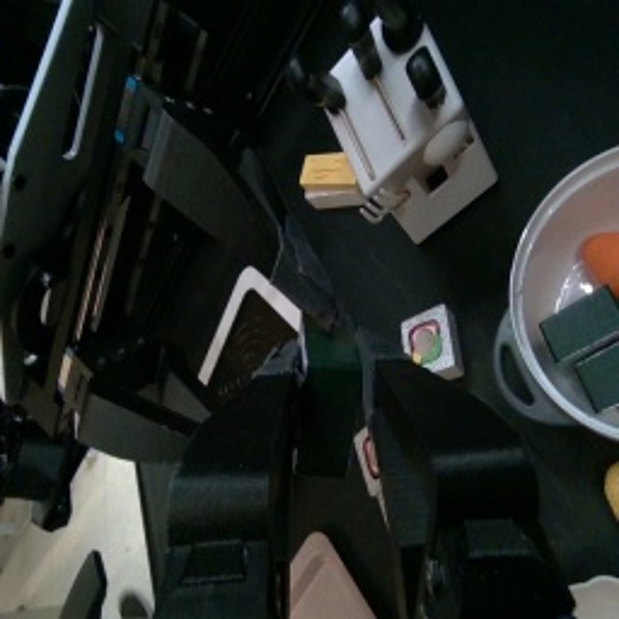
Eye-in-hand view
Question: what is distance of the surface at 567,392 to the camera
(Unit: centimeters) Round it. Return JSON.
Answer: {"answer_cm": 21}

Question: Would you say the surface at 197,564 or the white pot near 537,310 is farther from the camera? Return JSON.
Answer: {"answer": "white pot near 537,310"}

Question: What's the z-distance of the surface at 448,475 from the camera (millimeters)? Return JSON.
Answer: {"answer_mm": 72}

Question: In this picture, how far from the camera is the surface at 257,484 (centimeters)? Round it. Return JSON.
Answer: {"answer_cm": 7}

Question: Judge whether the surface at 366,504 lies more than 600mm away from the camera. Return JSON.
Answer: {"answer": false}

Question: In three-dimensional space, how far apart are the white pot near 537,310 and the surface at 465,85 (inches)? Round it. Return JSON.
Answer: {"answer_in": 7}

